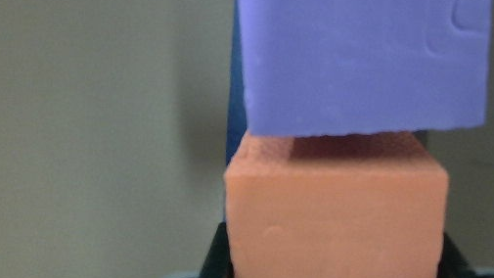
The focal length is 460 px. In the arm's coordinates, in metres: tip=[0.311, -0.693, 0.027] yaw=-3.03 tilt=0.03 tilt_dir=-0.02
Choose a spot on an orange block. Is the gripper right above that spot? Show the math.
Orange block: at (333, 253)
Where the gripper would land: (329, 243)
Offset right in the picture ≈ 0.000 m
Offset up in the picture ≈ 0.013 m, ignoring height (the point only appears below the landing spot because of the viewpoint)
Picture right, in the arm's axes = (cos(yaw), sin(yaw)) = (cos(-3.03), sin(-3.03)) = (-0.994, -0.111)
Picture up, in the arm's axes = (-sin(yaw), cos(yaw)) = (0.111, -0.994)
Move = offset right × picture right + offset up × picture up = 0.000 × (-0.994, -0.111) + 0.013 × (0.111, -0.994) = (0.001, -0.013) m
Target = tip + move = (0.311, -0.693) + (0.001, -0.013) = (0.312, -0.706) m
Distance to move = √(0.001² + (-0.013)²) = 0.013 m
Lined up (within 0.02 m)? 0.013 < 0.02, so yes
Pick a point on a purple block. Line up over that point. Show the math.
Purple block: at (362, 17)
Where the gripper would land: (329, 243)
Offset right in the picture ≈ 0.007 m
Offset up in the picture ≈ 0.075 m
Picture right, in the arm's axes = (cos(yaw), sin(yaw)) = (cos(-3.03), sin(-3.03)) = (-0.994, -0.111)
Picture up, in the arm's axes = (-sin(yaw), cos(yaw)) = (0.111, -0.994)
Move = offset right × picture right + offset up × picture up = 0.007 × (-0.994, -0.111) + 0.075 × (0.111, -0.994) = (0.001, -0.075) m
Target = tip + move = (0.311, -0.693) + (0.001, -0.075) = (0.312, -0.768) m
Distance to move = √(0.001² + (-0.075)²) = 0.075 m
Lined up to begin with (within 0.02 m)? 0.075 ≥ 0.02, so no
